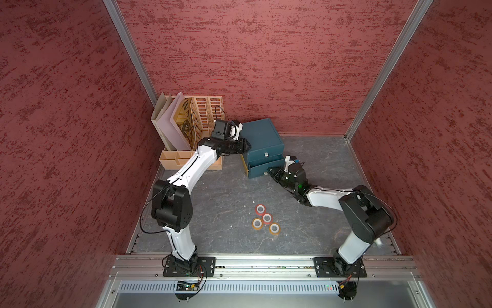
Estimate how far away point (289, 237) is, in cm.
83.5
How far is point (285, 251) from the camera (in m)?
0.798
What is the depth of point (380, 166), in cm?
96.9
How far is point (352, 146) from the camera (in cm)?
125.2
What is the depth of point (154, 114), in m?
0.901
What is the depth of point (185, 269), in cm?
68.8
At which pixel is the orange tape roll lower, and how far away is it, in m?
(274, 228), 0.859 m
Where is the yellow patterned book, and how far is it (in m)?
(185, 118), 1.029 m
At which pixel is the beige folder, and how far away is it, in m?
(163, 102), 0.979 m
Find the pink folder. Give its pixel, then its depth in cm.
(164, 122), 91.2 cm
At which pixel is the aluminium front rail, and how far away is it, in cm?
(241, 268), 76.7 cm
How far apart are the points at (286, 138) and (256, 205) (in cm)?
50.5
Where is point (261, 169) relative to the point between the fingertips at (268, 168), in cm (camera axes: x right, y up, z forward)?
-3.6, -0.3, -2.1
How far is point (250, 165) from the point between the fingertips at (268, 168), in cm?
9.3
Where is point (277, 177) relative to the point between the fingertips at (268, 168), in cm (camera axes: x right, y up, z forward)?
3.2, -3.5, -9.5
